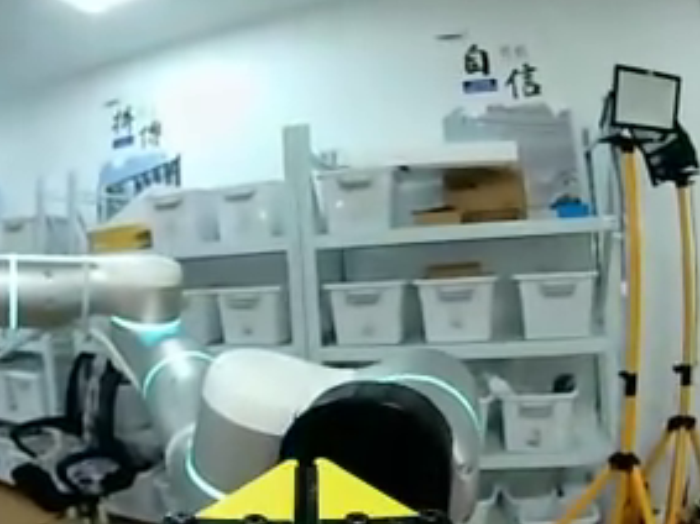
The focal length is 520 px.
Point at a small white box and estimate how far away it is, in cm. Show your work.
Position in the image: (367, 310)
Endpoints: (332, 312), (404, 312)
Apparent span = 404 − 332 = 72 px
Actual span ≈ 26.0 cm
Depth = focal length × actual span / apparent span = 520 × 26.0 / 72 = 187.8 cm
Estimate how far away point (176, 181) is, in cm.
272.2
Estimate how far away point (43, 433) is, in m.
2.439
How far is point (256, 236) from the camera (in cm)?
206.6
